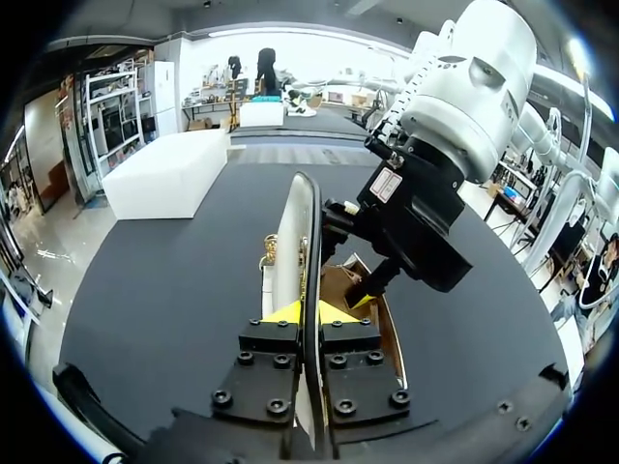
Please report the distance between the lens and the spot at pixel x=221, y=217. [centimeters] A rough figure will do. 49 centimeters.
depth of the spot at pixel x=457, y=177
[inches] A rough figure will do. 5 inches.
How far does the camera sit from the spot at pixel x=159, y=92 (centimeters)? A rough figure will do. 256 centimeters.
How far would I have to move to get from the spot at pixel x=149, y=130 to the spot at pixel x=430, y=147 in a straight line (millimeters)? 4243 millimeters.
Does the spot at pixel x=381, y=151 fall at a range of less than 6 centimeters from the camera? No.
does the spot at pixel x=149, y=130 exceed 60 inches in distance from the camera Yes.
